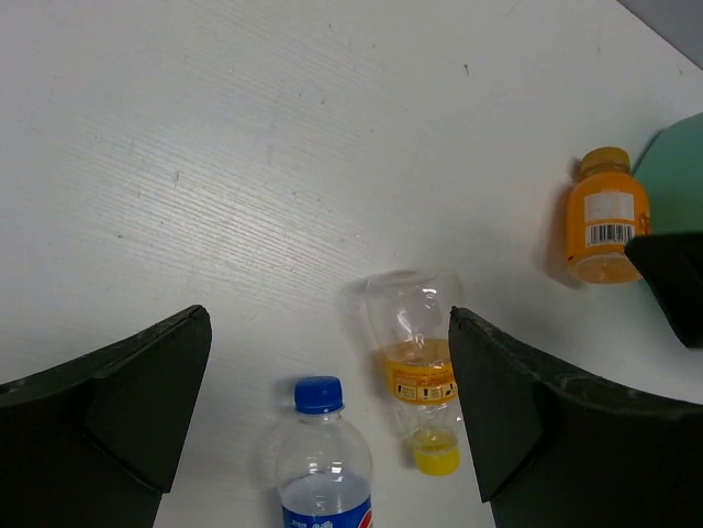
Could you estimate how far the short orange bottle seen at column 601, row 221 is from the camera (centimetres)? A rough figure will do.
35 cm
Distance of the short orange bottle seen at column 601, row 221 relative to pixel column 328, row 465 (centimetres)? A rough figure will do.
28 cm
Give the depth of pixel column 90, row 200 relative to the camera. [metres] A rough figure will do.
0.26 m
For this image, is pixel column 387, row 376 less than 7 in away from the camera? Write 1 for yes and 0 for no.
0
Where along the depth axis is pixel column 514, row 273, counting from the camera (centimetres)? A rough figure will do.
38 cm
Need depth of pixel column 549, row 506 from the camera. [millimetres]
78 mm
